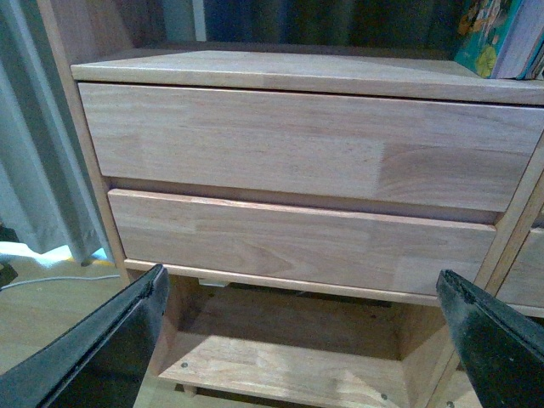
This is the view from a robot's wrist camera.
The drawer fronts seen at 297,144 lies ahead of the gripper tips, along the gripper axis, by 32 cm.
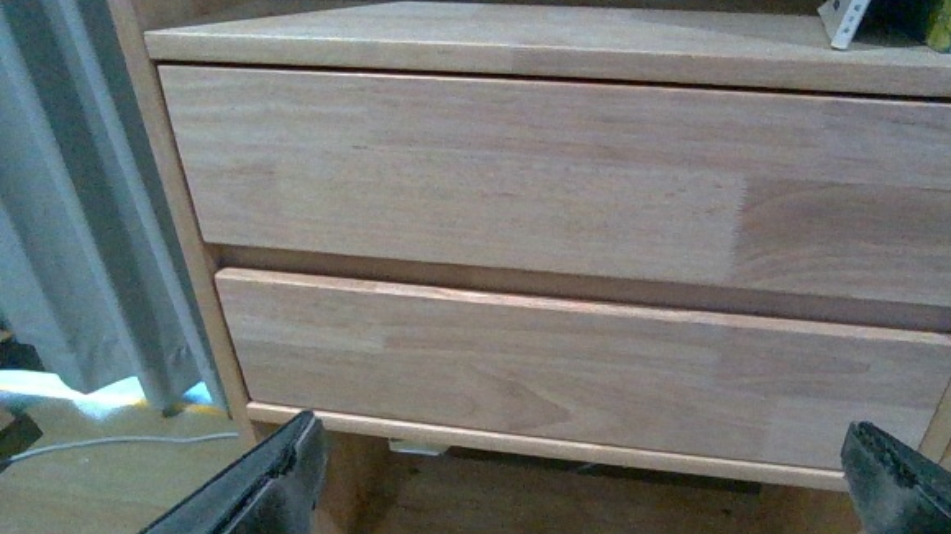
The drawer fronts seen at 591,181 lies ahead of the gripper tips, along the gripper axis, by 32 cm.
